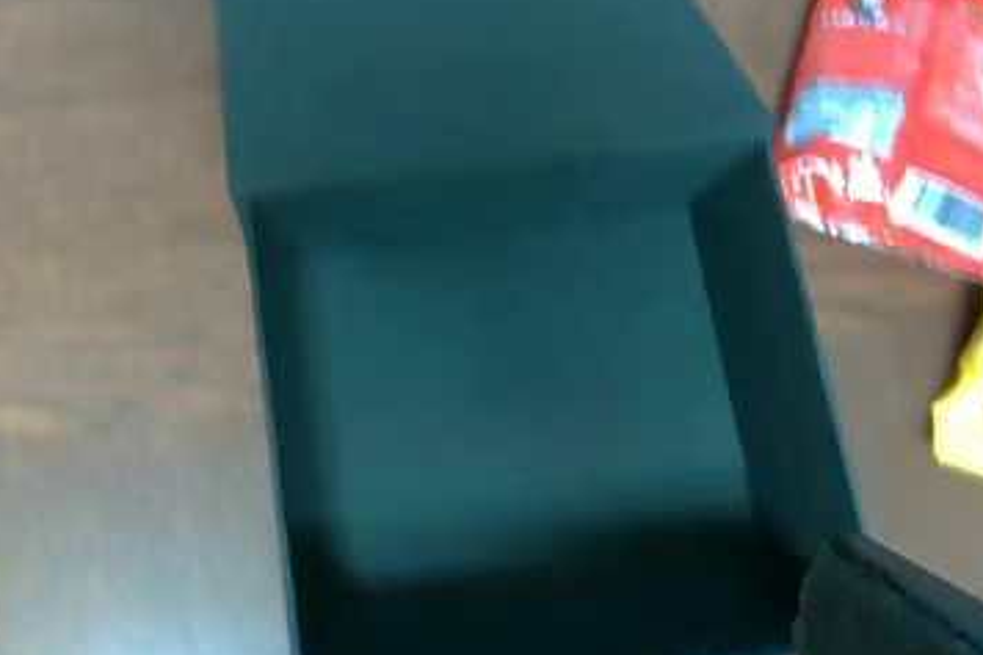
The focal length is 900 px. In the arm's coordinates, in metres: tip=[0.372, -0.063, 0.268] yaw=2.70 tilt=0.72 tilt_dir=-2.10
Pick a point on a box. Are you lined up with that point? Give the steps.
Box: pixel (561, 476)
Going straight down, the gripper lands at: (321, 519)
Error right in the image ≈ 0.100 m
Error up in the image ≈ 0.018 m
Image right, in the arm's axes = (cos(yaw), sin(yaw)) = (cos(2.70), sin(2.70)) = (-0.904, 0.427)
Image up, in the arm's axes = (-sin(yaw), cos(yaw)) = (-0.427, -0.904)
Move = error right · image right + error up · image up = 0.100 · (-0.904, 0.427) + 0.018 · (-0.427, -0.904) = (-0.098, 0.026) m
Target = tip + move = (0.372, -0.063) + (-0.098, 0.026) = (0.274, -0.037) m
Length of the move = √((-0.098)² + 0.026²) = 0.101 m
Lined up (within 0.02 m)? 0.101 ≥ 0.02, so no
